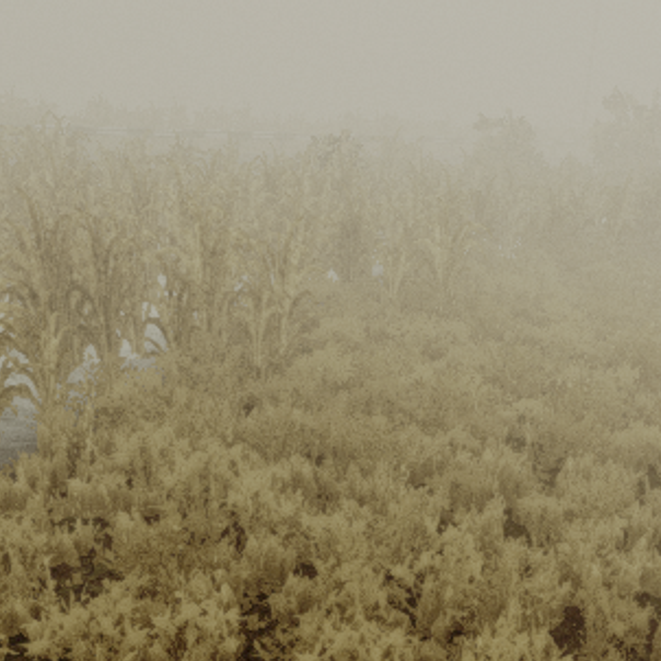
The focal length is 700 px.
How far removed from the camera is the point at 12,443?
6430mm

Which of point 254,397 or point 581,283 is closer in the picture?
point 254,397

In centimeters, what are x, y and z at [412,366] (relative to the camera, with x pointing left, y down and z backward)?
(-92, 41, -764)

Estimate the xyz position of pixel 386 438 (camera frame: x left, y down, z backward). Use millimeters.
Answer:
(-469, 885, -5632)

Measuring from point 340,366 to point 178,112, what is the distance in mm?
23526

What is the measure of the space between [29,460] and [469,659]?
3.82 m

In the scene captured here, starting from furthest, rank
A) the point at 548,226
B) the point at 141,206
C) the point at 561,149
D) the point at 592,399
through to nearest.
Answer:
the point at 561,149
the point at 548,226
the point at 141,206
the point at 592,399

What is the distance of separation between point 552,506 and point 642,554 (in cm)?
70

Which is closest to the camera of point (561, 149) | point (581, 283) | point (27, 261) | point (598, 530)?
point (598, 530)

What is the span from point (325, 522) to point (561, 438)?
258 cm

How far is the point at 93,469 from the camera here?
5581mm

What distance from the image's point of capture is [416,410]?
641 cm

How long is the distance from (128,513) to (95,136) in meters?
23.6

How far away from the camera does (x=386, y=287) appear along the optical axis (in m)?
9.92

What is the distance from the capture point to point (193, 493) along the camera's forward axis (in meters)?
5.02

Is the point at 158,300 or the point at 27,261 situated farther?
the point at 158,300

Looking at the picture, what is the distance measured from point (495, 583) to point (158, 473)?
2.60 meters

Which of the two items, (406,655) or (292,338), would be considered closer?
(406,655)

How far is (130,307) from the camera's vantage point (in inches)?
329

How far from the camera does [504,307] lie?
9631 mm

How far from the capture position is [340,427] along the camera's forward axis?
5624mm

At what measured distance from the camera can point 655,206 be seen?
14.4 meters

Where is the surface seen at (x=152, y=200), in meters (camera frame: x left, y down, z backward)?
(2.53, -1.86, -10.35)
